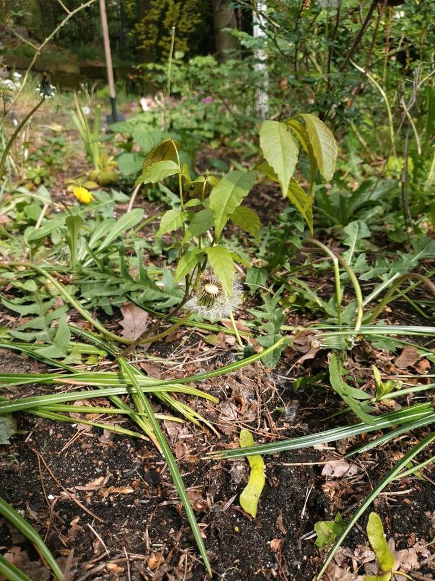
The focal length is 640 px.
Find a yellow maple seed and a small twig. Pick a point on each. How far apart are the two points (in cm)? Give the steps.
Yellow maple seed: at (254, 477), depth ≈ 34.7 cm
Small twig: at (64, 489), depth ≈ 34.1 cm
Offset in the image plane ≈ 10.1 cm
Depth offset = 34.7 − 34.1 = 0.6 cm
Distance = √(offset in the image plane² + depth offset²) = √(10.1² + 0.6²) = 10.1 cm
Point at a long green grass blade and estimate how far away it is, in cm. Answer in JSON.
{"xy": [169, 463], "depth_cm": 33.2}
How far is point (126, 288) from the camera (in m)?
0.451
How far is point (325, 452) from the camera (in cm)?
36.6
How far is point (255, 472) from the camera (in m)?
0.349
